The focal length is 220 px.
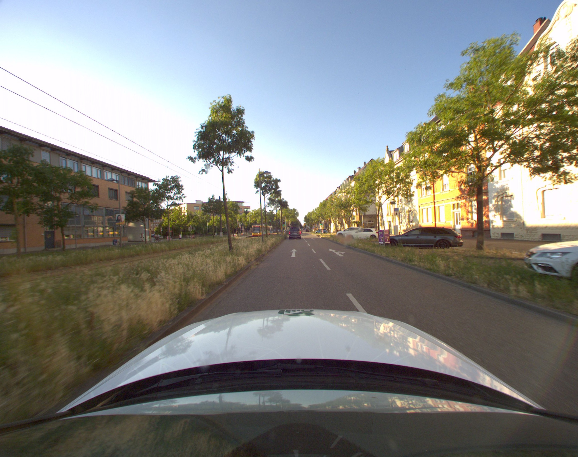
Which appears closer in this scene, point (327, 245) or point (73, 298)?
point (73, 298)

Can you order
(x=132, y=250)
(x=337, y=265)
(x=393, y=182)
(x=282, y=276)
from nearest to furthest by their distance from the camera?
1. (x=282, y=276)
2. (x=337, y=265)
3. (x=132, y=250)
4. (x=393, y=182)

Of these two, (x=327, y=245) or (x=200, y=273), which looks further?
(x=327, y=245)

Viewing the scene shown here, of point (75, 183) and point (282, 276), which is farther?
point (75, 183)

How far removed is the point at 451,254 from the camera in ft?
32.0

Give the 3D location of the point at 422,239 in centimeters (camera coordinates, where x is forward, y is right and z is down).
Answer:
(1349, 804, 78)

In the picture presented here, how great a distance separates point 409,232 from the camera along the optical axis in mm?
15251

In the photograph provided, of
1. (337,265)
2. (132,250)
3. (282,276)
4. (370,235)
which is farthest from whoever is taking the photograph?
(370,235)

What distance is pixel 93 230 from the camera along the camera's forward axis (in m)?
35.0

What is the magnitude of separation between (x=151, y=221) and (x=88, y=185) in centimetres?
1563

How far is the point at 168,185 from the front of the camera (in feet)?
77.0

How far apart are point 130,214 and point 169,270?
123 ft

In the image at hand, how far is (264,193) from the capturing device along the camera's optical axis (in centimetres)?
2421

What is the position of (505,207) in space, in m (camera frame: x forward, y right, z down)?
(18.17, 17.87, -1.61)

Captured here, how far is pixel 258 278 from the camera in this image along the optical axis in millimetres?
6725

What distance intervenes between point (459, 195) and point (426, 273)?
69.1 feet

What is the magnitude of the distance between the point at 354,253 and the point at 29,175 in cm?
1767

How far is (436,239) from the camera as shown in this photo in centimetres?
1312

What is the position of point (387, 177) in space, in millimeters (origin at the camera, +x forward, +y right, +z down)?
(20557, 8920, -4707)

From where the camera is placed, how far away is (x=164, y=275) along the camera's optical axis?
530 cm

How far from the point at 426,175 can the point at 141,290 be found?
13679 millimetres

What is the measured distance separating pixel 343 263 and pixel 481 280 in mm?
4794

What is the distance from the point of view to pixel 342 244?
65.7 feet
